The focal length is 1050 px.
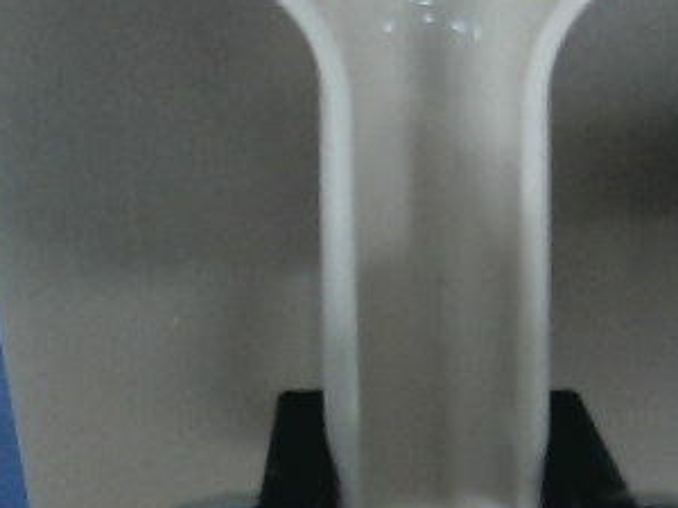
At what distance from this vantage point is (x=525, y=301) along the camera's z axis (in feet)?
0.492

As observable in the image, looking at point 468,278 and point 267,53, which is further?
point 267,53

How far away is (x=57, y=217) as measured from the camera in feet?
0.755

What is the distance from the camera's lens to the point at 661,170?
226mm

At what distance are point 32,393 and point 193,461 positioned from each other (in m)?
0.039

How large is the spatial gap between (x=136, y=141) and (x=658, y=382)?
0.419 feet

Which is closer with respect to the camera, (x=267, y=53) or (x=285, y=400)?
(x=285, y=400)

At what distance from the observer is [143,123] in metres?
0.226

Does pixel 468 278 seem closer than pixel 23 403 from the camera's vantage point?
Yes

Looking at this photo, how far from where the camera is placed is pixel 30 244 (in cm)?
23.1

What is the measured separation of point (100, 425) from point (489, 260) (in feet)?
0.402

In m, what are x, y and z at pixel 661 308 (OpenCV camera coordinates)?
(0.071, 0.012, 0.232)

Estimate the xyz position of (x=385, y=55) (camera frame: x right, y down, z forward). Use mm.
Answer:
(7, -29, 149)

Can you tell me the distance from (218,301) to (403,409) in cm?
9.0

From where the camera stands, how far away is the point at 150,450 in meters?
0.241

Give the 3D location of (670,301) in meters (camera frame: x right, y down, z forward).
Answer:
(0.073, 0.010, 0.232)

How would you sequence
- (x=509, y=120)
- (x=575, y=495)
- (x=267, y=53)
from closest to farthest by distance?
(x=575, y=495) → (x=509, y=120) → (x=267, y=53)

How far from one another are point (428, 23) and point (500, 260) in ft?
0.117

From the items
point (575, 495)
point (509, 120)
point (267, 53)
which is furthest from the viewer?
point (267, 53)

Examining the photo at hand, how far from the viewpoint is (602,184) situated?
8.91 inches

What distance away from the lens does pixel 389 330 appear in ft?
0.498

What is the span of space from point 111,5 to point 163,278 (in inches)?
2.37

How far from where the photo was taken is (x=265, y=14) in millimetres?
221
